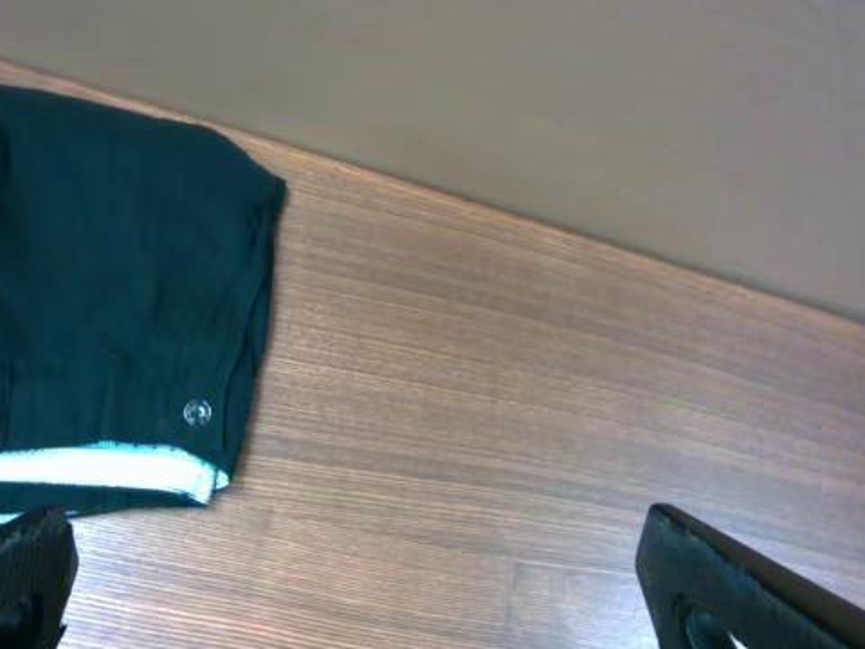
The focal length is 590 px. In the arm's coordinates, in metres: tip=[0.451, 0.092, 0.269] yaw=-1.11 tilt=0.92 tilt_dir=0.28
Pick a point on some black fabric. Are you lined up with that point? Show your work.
Black fabric: at (29, 276)
Spot straight below the gripper: (248, 581)
Error right in the image ≈ -0.145 m
Error up in the image ≈ 0.160 m
Image right, in the arm's axes = (cos(yaw), sin(yaw)) = (cos(-1.11), sin(-1.11)) = (0.445, -0.896)
Image up, in the arm's axes = (-sin(yaw), cos(yaw)) = (0.896, 0.445)
Move = error right × image right + error up × image up = -0.145 × (0.445, -0.896) + 0.160 × (0.896, 0.445) = (0.079, 0.201) m
New position = tip + move = (0.451, 0.092) + (0.079, 0.201) = (0.530, 0.293) m
Distance to move = √(0.079² + 0.201²) = 0.216 m
Lined up (within 0.02 m)? 0.216 ≥ 0.02, so no
